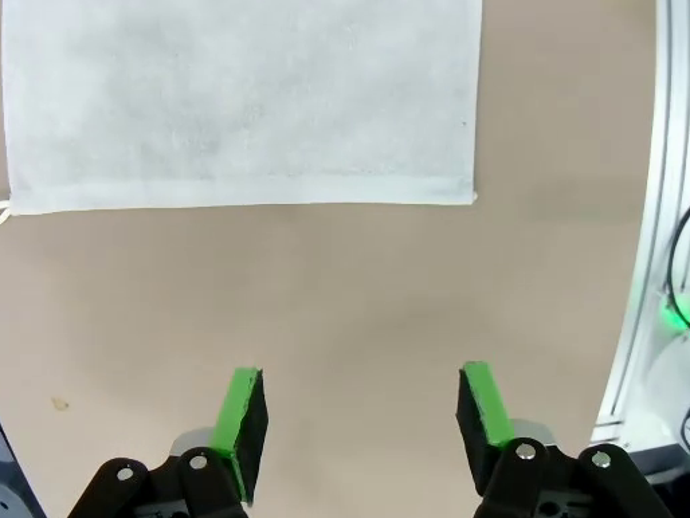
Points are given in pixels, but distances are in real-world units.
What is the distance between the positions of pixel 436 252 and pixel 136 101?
0.766ft

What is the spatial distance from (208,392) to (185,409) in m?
0.031

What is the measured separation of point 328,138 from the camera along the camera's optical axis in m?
0.309

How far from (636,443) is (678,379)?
0.140 m

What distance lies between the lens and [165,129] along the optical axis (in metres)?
0.309

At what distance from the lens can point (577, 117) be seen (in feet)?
0.970

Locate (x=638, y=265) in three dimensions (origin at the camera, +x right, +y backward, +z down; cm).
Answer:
(32.8, -47.8, 0.7)

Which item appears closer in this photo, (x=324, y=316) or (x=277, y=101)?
(x=277, y=101)

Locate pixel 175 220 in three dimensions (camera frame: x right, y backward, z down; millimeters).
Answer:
(-120, -331, -27)

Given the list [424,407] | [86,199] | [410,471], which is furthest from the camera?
[410,471]

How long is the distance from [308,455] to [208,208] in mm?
225

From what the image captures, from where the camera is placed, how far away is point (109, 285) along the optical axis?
1.150ft

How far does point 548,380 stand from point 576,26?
10.67 inches

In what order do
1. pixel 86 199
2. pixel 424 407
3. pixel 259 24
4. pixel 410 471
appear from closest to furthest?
1. pixel 259 24
2. pixel 86 199
3. pixel 424 407
4. pixel 410 471

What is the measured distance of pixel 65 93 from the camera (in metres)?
0.300

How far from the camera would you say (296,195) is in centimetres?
32.2

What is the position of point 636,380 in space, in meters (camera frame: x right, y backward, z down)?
(0.368, -0.527, 0.155)

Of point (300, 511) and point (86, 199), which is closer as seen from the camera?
point (86, 199)

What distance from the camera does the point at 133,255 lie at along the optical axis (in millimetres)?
342

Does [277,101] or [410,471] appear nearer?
[277,101]

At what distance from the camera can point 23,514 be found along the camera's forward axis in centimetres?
112.0

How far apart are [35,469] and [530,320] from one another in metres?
0.530

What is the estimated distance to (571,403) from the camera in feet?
1.223
